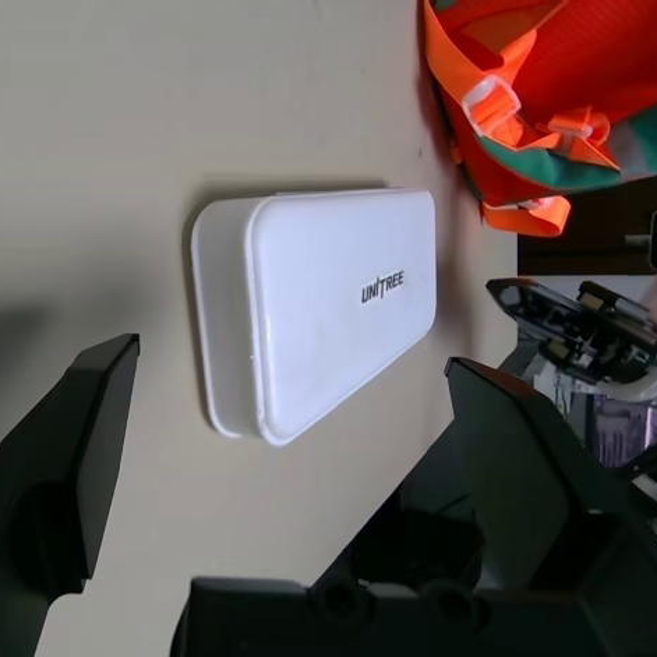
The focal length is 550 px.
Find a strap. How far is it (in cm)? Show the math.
Position in the image: (541, 218)
Edges: (484, 216), (567, 216)
Size in the image = 567 − 484 = 83 px
Real size ≈ 7.4 cm
Depth = focal length × real size / size in the image = 550 × 7.4 / 83 = 49.0 cm
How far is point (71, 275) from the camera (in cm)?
15.8
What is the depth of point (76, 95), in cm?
15.5
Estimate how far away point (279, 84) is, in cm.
24.0
